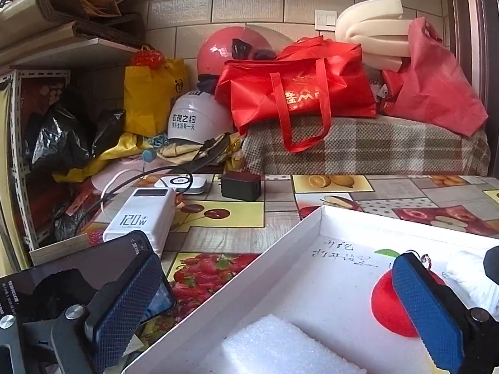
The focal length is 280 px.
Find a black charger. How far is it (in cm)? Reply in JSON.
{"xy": [240, 185], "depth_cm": 47.9}
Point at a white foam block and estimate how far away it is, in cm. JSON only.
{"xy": [294, 372], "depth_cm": 14.2}
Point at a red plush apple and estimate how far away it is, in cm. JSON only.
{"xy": [387, 306], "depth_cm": 18.5}
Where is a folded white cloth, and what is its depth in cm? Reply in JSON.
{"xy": [477, 281], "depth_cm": 20.6}
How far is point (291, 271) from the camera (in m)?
0.28
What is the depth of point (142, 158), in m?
0.74
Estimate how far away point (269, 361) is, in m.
0.15
